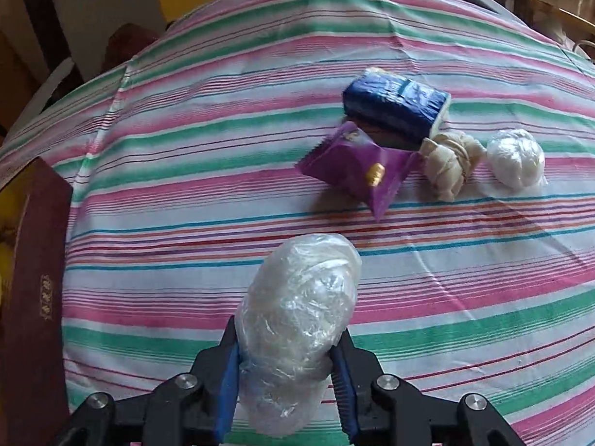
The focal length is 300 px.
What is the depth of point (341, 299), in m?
0.107
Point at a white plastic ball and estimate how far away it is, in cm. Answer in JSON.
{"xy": [515, 158], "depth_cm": 13.9}
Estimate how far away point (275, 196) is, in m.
0.198
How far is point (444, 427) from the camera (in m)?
0.063
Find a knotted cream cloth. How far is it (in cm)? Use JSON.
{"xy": [449, 162], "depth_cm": 15.8}
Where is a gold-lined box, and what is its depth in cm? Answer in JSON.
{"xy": [40, 275], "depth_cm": 16.8}
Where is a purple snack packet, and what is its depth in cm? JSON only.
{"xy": [358, 164], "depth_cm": 16.2}
